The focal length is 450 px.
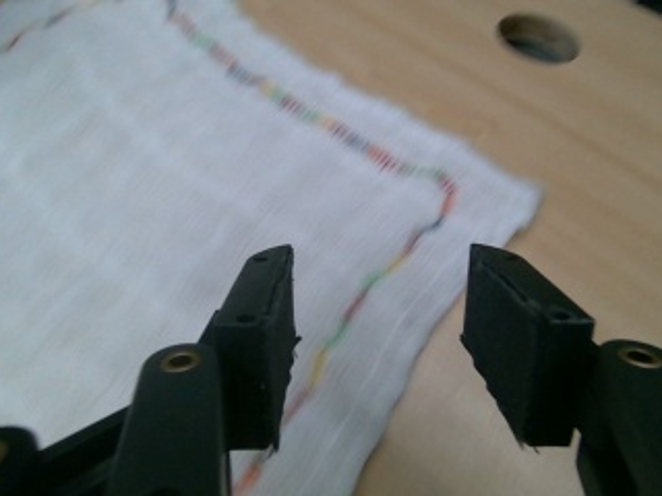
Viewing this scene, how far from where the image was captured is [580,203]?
0.649 ft

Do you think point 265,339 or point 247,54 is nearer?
point 265,339

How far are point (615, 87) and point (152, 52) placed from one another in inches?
9.80

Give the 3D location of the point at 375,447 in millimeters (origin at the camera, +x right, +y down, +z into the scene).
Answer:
(14, 62, 139)

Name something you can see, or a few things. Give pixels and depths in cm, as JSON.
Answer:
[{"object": "cloth", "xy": [220, 178], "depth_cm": 18.9}]

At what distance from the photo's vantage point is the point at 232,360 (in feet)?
0.217

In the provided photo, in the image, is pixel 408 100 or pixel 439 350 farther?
pixel 408 100

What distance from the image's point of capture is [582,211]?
0.195 meters

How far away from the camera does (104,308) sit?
0.156 metres

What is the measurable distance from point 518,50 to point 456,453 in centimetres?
22.8

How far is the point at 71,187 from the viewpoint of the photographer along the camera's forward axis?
0.596ft

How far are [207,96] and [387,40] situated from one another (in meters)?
0.106

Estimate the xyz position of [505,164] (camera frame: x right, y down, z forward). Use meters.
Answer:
(0.081, -0.039, 0.207)

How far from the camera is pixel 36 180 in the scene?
0.597ft

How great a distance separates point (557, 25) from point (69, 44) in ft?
0.911

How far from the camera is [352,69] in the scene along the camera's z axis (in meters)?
0.234

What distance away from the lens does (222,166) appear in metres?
0.193

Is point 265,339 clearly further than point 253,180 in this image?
No
